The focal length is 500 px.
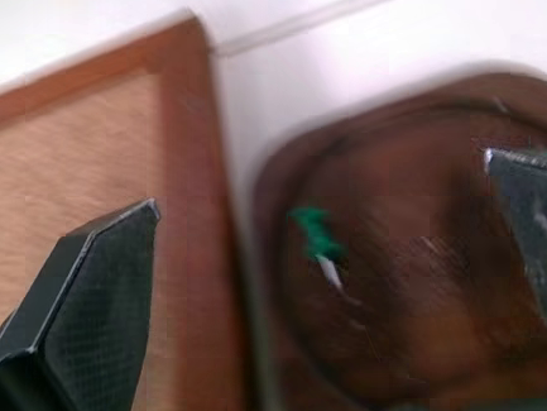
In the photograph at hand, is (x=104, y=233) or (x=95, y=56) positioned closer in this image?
(x=104, y=233)

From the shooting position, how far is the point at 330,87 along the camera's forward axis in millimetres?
194

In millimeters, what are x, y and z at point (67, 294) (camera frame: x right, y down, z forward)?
(-28, 12, 68)

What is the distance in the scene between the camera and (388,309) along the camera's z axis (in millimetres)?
140

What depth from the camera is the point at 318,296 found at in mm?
145

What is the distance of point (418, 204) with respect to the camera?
15.1 cm

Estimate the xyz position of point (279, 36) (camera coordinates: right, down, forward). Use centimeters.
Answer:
(0.3, -7.4, 21.5)

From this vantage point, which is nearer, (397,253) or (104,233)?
(104,233)

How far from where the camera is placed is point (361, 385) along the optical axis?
0.13 metres

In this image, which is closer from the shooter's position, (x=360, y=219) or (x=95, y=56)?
(x=360, y=219)

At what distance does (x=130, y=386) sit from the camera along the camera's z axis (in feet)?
0.27

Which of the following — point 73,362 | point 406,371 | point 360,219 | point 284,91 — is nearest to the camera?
point 73,362

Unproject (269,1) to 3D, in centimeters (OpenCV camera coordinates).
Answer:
(-0.2, -9.5, 22.7)

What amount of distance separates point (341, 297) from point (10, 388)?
0.320ft

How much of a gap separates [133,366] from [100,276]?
1.8cm

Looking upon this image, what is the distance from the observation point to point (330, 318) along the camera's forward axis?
0.14m

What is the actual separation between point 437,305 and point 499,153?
0.174 feet

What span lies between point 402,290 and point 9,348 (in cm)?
10.6

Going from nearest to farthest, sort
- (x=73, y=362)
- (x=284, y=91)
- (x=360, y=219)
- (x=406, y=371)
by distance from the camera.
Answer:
1. (x=73, y=362)
2. (x=406, y=371)
3. (x=360, y=219)
4. (x=284, y=91)

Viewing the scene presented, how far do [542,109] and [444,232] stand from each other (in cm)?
5.2

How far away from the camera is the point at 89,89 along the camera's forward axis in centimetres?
20.3

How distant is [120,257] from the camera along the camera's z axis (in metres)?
0.08

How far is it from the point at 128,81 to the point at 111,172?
1.80 inches
